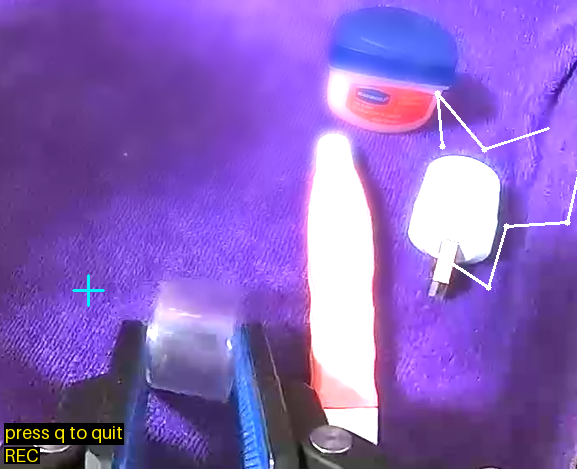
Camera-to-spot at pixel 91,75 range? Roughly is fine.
16 cm
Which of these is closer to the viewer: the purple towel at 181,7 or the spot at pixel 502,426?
the spot at pixel 502,426
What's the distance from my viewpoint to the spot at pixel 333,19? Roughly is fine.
18 cm
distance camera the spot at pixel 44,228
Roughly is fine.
14 cm
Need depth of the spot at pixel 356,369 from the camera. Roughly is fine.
12 cm
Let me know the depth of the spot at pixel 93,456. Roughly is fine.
7 cm
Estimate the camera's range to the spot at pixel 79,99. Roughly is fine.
16 cm
